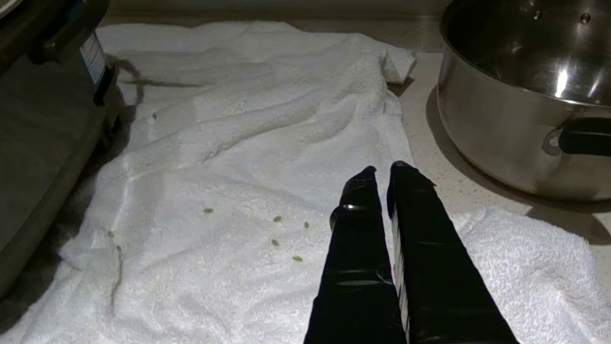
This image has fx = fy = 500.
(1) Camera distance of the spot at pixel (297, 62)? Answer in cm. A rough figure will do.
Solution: Around 59 centimeters.
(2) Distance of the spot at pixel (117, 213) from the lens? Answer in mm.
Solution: Roughly 447 millimeters from the viewpoint.
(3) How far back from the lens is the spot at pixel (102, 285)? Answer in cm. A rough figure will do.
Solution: It's 39 centimeters away.
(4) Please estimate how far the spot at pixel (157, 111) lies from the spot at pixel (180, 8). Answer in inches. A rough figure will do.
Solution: I get 8 inches.
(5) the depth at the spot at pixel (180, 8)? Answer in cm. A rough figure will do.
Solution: The depth is 71 centimeters.
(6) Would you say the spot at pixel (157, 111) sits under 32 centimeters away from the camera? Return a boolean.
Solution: false
